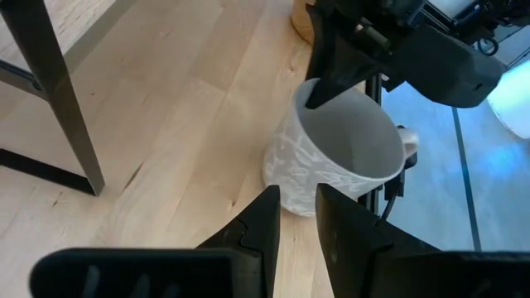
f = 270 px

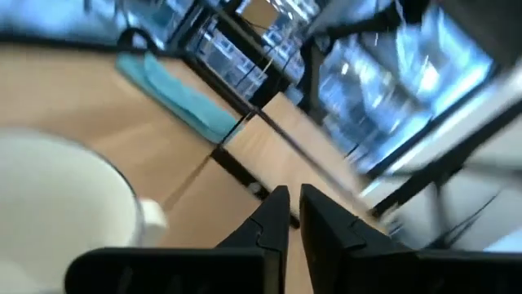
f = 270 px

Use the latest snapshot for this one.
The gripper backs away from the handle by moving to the right.
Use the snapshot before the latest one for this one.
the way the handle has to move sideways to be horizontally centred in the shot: left.
